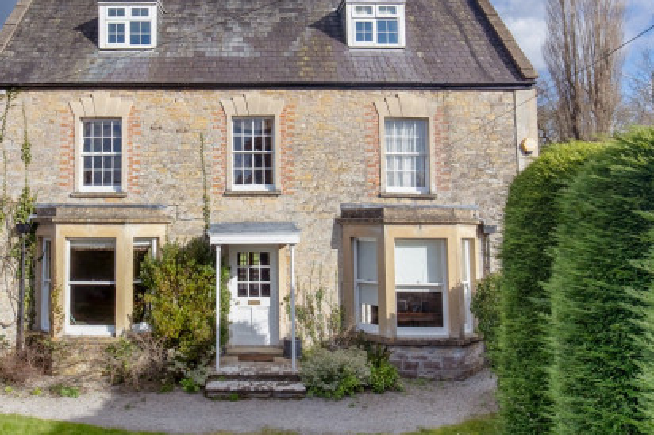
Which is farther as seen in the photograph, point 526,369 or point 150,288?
point 150,288

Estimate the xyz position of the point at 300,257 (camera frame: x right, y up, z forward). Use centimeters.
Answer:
(-64, -91, 1235)

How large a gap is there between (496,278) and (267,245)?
5.05 metres

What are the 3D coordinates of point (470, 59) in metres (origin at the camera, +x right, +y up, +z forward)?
(3.38, 3.81, 13.58)

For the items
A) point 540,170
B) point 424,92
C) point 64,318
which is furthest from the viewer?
point 424,92

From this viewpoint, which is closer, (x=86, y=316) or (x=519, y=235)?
(x=519, y=235)

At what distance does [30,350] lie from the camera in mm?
10861

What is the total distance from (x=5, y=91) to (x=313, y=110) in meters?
7.15

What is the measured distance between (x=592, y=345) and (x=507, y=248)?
9.58ft

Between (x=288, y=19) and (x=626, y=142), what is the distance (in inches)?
399

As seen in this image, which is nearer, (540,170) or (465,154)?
(540,170)

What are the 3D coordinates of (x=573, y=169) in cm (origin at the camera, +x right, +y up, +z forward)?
(280, 56, 664)

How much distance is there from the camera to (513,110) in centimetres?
1328

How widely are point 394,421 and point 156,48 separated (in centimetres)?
983

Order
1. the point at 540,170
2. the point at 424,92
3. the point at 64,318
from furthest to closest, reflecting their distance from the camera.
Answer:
the point at 424,92 > the point at 64,318 > the point at 540,170

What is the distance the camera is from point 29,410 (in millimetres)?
8967

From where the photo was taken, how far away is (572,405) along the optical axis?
5.52 metres

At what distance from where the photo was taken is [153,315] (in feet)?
35.3

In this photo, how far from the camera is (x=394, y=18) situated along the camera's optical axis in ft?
44.6

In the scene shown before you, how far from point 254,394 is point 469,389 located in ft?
13.8

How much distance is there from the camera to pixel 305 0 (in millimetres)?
14241

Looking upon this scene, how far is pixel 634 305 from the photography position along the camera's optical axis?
487 cm

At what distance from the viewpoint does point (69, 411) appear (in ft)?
29.6
